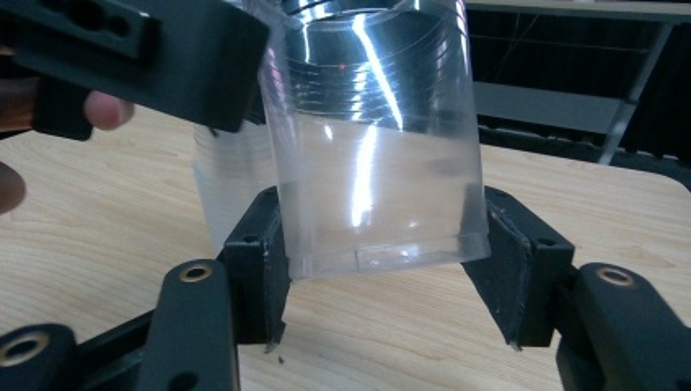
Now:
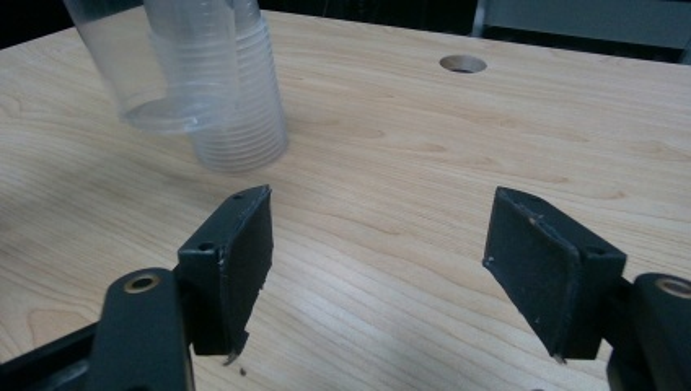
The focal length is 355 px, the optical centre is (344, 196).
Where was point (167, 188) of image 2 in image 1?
hidden
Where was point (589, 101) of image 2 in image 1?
[570, 206]
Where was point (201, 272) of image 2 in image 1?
on the gripper
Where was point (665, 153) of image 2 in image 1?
[648, 259]
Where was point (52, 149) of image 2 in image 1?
[55, 267]
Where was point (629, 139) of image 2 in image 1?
[615, 245]
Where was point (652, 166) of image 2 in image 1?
[642, 273]
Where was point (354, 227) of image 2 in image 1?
[397, 353]
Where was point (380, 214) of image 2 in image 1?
[418, 336]
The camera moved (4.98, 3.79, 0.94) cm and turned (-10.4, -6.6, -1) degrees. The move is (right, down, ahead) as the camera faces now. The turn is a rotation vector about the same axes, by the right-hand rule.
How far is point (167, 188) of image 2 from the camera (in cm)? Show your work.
Same point in image 1: hidden, so can't triangulate
Depth ≈ 24.5 cm
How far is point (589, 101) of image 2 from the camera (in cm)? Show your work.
Same point in image 1: (570, 206)
Lens distortion: small
With the camera's turn undone = (570, 206) rotated by (10.4, 6.6, 1) degrees = (636, 144)
Disparity in x = 636 − 589 = 47 px
Pixels from centre = 636 − 344 = 292 px
Depth = (focal length × move right − pixels from centre × move ahead) / disparity = (355 × 4.98 − 292 × 0.94) / 47 = (1767.9 − 274.48) / 47 = 1493.42 / 47 = 31.8 cm
